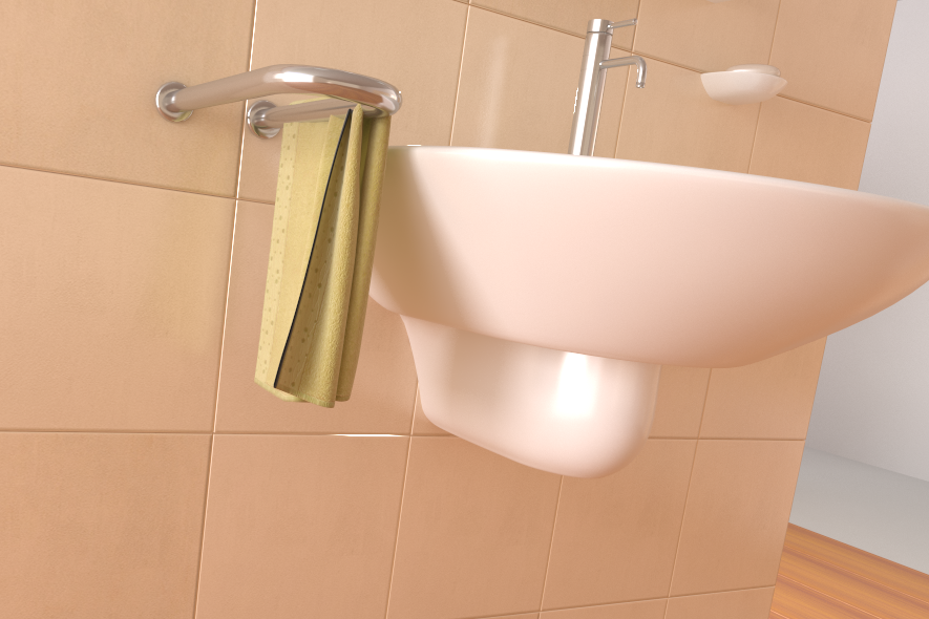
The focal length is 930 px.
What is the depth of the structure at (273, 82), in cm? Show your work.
Edges: (165, 118), (388, 82)
Actual size ≈ 20.9 cm
Apparent size = √((388 - 165)² + (118 - 82)²) = 226 px
Depth = focal length · actual size / apparent size = 930 · 20.9 / 226 = 86.0 cm
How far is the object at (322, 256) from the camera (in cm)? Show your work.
Edges: (354, 105), (318, 405)
Actual size ≈ 29.5 cm
Apparent size = √((354 - 318)² + (405 - 105)²) = 302 px
Depth = focal length · actual size / apparent size = 930 · 29.5 / 302 = 90.8 cm
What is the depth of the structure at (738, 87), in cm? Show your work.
Edges: (704, 88), (787, 83)
Actual size ≈ 11.7 cm
Apparent size = √((787 - 704)² + (88 - 83)²) = 83 px
Depth = focal length · actual size / apparent size = 930 · 11.7 / 83 = 131.1 cm
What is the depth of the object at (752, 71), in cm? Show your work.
Edges: (729, 67), (779, 71)
Actual size ≈ 7.2 cm
Apparent size = √((779 - 729)² + (71 - 67)²) = 50 px
Depth = focal length · actual size / apparent size = 930 · 7.2 / 50 = 133.9 cm
